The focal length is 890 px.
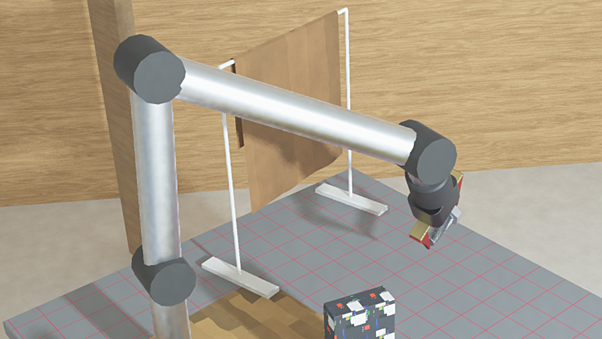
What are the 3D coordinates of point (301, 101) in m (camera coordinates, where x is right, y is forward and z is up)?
(0.000, 1.173, 0.090)

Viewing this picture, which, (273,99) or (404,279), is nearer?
(273,99)

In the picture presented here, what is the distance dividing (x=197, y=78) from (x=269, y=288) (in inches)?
20.74

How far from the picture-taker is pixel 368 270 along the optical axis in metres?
1.587

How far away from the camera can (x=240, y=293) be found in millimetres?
1543

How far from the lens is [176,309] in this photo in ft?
4.171

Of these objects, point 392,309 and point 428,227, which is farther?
point 428,227

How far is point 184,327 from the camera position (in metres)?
1.296

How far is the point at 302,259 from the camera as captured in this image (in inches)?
64.05

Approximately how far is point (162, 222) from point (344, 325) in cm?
28.8

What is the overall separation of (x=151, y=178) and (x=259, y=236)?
0.557m

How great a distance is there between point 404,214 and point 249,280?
0.365 meters

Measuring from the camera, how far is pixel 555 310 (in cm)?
146.2

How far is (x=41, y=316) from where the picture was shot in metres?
1.513

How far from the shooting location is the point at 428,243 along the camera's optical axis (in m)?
1.473

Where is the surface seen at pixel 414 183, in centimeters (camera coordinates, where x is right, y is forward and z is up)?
(16.8, 130.9, -2.0)

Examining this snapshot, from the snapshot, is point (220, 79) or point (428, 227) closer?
point (220, 79)

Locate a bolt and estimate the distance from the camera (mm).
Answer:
(439, 231), 1505 mm
